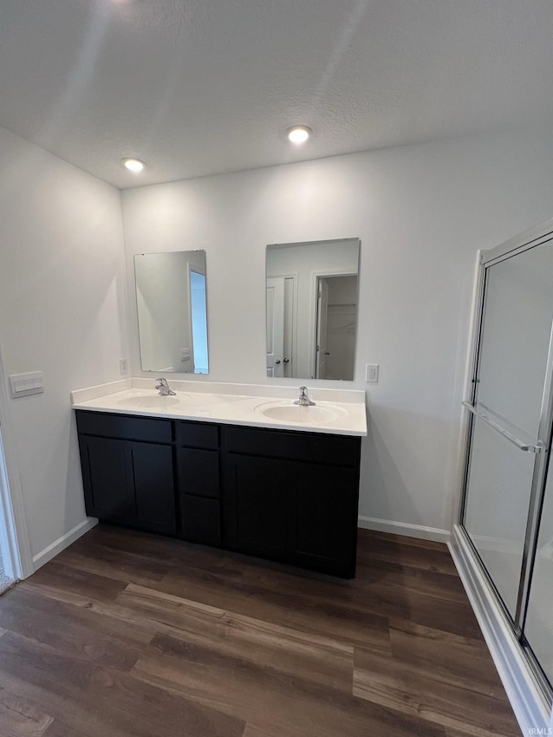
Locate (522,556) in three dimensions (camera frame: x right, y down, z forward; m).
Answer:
(1.16, 0.88, 1.46)

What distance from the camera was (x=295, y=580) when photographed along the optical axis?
171cm

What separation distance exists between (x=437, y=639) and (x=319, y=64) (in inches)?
98.0

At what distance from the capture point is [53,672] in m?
1.26

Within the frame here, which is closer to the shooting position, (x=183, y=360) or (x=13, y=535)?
(x=13, y=535)

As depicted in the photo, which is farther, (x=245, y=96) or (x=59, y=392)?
(x=59, y=392)

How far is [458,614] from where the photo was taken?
1.51 metres

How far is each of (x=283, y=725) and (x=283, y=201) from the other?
252cm

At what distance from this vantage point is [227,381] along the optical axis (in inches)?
90.1

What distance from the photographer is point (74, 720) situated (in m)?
1.11

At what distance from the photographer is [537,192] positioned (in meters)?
1.64

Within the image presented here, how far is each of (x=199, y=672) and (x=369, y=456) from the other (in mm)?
1392

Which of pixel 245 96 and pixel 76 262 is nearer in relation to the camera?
pixel 245 96

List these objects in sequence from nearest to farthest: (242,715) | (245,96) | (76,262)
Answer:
1. (242,715)
2. (245,96)
3. (76,262)

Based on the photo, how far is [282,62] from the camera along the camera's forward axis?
123 cm

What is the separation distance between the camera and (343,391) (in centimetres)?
204

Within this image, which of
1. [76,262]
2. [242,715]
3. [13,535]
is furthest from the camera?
[76,262]

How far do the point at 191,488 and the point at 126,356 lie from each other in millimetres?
1233

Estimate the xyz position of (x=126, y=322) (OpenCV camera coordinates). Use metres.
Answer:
(-1.18, -0.37, 2.45)

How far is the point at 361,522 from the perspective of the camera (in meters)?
2.14

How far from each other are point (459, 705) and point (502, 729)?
0.42 feet

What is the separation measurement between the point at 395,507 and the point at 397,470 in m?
0.26

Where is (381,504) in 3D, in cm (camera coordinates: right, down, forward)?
(71, 91, 209)
